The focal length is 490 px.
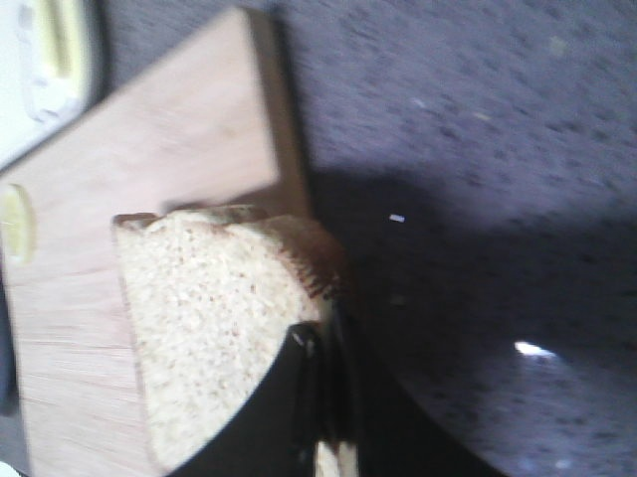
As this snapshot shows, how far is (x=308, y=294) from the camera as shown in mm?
125

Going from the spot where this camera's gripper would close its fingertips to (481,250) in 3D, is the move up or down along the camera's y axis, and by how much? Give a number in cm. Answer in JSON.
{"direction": "up", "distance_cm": 2.5}

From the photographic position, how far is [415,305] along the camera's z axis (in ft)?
0.55

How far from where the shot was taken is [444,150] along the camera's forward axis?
0.516ft

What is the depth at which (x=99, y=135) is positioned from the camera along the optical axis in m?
0.27

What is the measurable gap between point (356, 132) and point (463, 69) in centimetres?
4.3

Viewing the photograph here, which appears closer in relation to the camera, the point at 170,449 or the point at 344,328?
the point at 344,328

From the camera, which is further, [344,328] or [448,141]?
[448,141]

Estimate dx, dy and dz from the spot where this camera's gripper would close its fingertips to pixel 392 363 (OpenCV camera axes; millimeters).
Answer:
(24, 17, 59)

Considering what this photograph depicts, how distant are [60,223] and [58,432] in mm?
147

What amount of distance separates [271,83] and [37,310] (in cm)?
26.7

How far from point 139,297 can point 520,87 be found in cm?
15.6

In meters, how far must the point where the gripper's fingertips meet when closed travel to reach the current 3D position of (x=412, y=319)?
0.06

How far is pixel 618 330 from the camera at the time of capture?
129 mm

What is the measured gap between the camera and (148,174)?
242 millimetres

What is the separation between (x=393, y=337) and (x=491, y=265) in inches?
1.76

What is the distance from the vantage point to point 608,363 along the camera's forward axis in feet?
0.43

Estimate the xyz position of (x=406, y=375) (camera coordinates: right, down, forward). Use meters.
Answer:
(0.032, 0.052, 0.172)

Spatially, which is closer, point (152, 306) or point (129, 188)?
point (152, 306)

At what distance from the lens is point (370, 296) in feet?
0.59

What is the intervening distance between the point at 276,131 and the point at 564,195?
0.331 feet

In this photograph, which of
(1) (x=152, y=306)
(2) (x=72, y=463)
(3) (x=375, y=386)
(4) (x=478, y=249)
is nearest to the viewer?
(3) (x=375, y=386)

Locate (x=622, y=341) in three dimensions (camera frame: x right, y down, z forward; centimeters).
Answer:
(8.0, 3.0, 12.9)

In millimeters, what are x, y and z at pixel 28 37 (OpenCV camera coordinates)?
(-210, -139, 361)

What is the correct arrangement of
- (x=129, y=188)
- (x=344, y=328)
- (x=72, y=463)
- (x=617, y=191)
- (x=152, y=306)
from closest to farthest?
(x=344, y=328) < (x=617, y=191) < (x=152, y=306) < (x=129, y=188) < (x=72, y=463)

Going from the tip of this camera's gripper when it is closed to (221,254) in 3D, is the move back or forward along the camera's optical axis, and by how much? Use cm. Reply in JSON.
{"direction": "forward", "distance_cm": 3.4}

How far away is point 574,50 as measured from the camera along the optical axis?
0.431 feet
